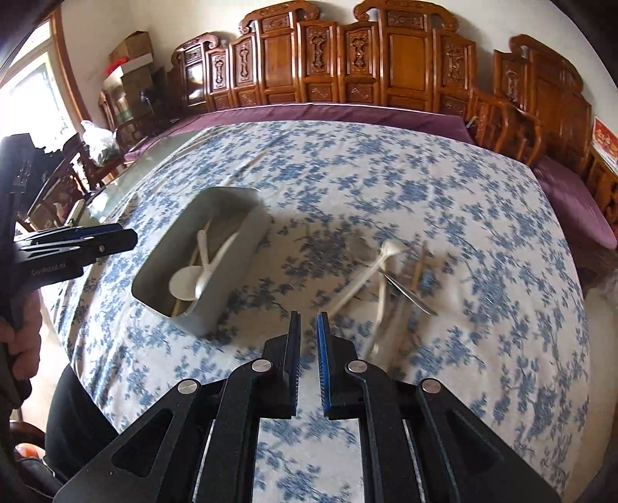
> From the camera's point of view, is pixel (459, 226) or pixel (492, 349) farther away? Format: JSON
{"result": "pixel (459, 226)"}
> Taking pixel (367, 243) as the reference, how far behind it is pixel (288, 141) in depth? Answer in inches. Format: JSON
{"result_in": 8.7}
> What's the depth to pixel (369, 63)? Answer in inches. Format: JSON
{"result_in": 33.4}
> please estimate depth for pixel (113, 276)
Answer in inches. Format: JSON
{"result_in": 13.2}
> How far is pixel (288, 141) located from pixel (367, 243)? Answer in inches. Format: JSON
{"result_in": 14.5}
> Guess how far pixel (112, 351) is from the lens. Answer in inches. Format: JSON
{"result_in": 9.6}
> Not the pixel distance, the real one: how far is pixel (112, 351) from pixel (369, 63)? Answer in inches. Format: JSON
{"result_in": 55.0}
